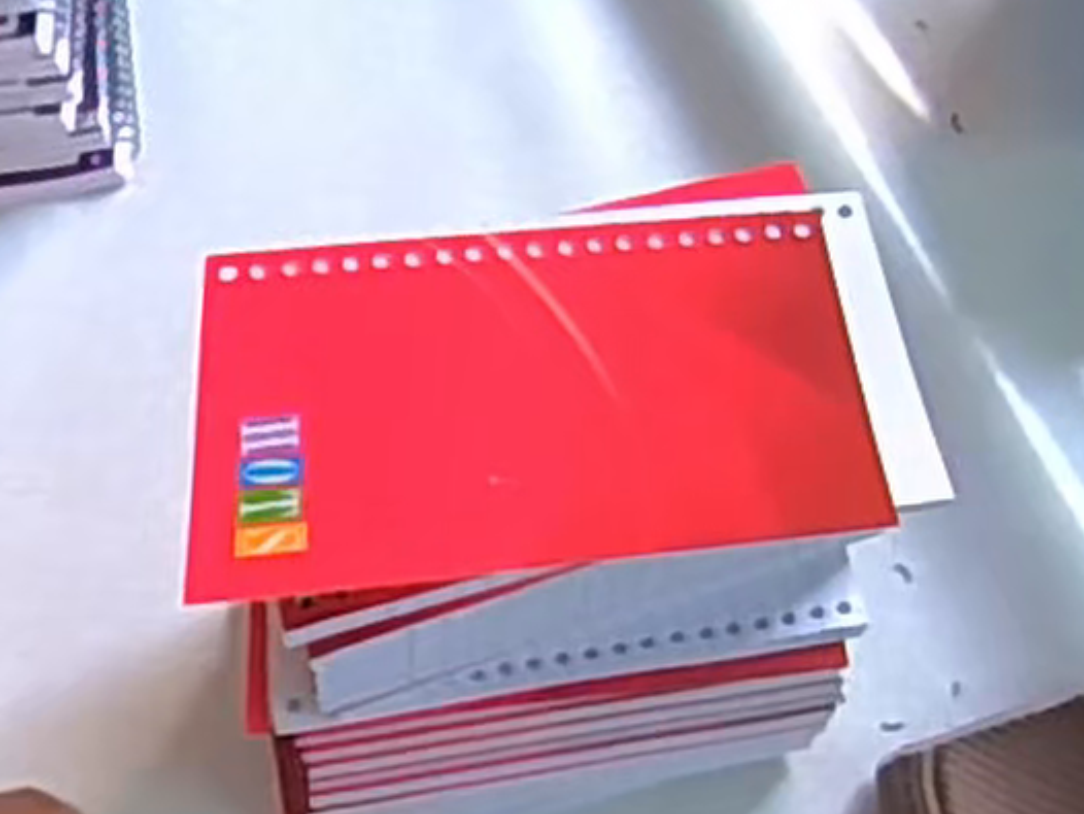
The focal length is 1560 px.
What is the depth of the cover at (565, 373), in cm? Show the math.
Edges: (194, 435), (907, 353)
Physical span ≈ 14.2 cm
Apparent span = sqrt((907 - 194)^2 + (435 - 353)^2) = 718 px
Depth = focal length * physical span / apparent span = 1560 * 14.2 / 718 = 30.9 cm
